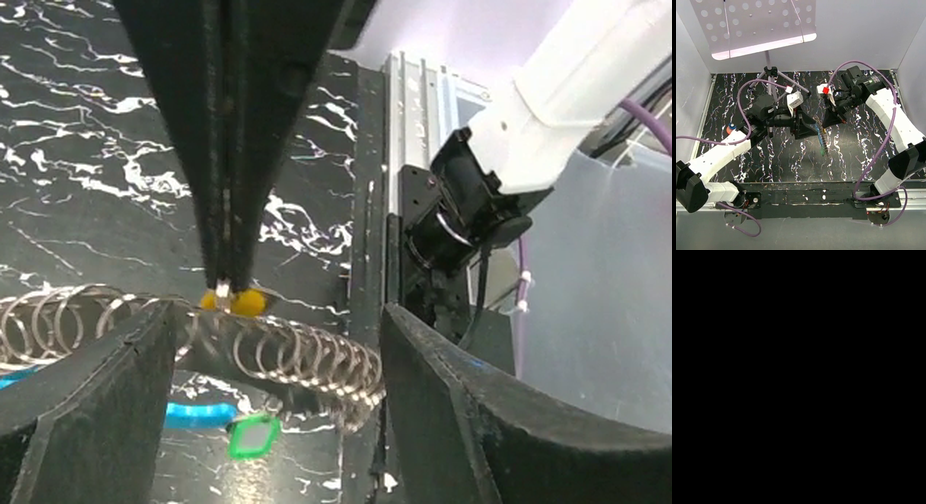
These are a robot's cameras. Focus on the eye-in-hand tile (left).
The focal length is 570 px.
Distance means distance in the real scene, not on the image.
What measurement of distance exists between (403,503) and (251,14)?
411 millimetres

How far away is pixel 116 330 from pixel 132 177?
1.321 ft

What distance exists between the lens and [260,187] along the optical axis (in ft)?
0.478

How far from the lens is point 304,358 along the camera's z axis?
0.186m

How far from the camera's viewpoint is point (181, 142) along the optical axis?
0.135 meters

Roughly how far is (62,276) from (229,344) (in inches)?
11.75

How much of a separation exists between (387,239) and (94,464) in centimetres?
48.7

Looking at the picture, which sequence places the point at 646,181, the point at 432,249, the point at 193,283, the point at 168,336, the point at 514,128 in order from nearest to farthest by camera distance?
the point at 168,336 → the point at 514,128 → the point at 193,283 → the point at 432,249 → the point at 646,181

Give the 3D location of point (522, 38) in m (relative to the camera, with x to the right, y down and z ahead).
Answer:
(0.224, -0.257, 0.704)

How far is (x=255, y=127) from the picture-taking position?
0.132m

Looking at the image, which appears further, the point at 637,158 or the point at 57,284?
the point at 637,158

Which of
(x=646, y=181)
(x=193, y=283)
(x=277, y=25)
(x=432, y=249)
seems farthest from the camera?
(x=646, y=181)

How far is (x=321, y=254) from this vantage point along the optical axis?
20.53 inches

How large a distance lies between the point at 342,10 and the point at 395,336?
0.223 feet

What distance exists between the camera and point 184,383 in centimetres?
41.2

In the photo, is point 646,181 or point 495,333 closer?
point 495,333

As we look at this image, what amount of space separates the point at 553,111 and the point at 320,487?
30.4 centimetres

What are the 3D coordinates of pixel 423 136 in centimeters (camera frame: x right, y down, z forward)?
(9.9, -13.3, 66.5)

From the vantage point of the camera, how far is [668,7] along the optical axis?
316 millimetres

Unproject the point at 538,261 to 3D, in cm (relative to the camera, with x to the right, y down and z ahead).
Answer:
(21.5, 1.0, 62.9)

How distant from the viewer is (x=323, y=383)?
0.632 ft

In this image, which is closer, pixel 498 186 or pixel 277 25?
pixel 277 25

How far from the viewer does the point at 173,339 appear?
0.142m
